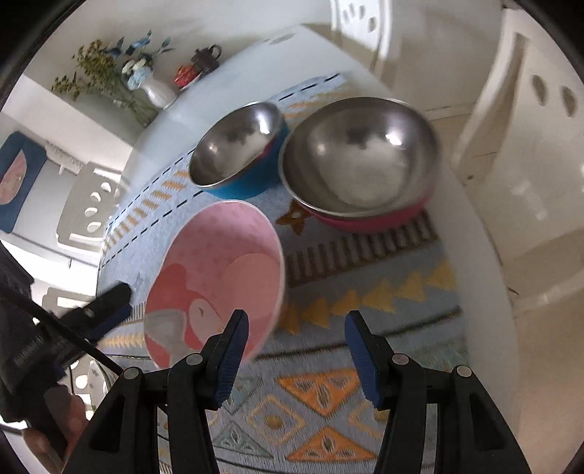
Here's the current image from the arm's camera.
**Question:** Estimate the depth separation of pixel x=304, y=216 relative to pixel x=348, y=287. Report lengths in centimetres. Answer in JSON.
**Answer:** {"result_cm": 3.6}

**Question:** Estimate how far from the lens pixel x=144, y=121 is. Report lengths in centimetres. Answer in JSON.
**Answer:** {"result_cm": 63.9}

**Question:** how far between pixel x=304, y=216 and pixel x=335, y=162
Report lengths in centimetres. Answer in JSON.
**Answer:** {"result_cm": 6.2}

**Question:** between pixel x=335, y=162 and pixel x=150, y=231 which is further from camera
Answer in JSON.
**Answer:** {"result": "pixel x=150, y=231"}

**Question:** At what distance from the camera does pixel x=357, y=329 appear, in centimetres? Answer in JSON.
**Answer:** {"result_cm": 9.5}

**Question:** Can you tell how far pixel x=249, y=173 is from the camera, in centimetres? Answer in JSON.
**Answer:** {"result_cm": 18.3}

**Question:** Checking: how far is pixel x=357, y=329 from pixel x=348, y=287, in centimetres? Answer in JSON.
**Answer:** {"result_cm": 8.4}

